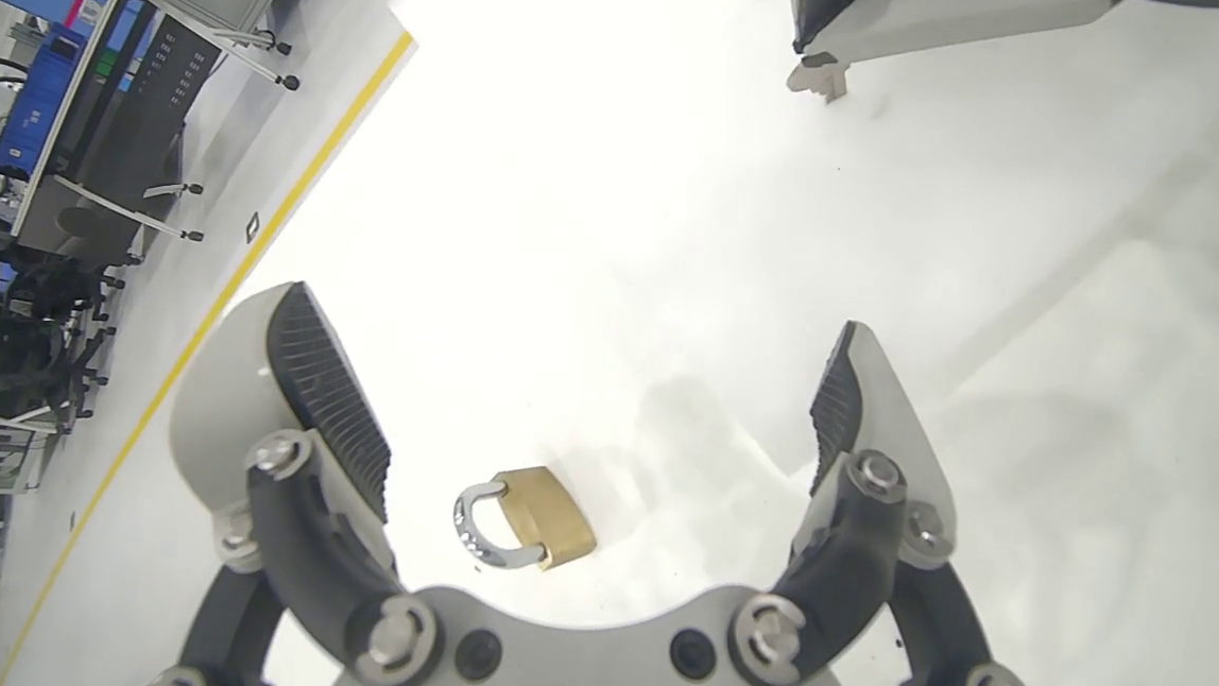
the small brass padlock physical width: 4.2 cm
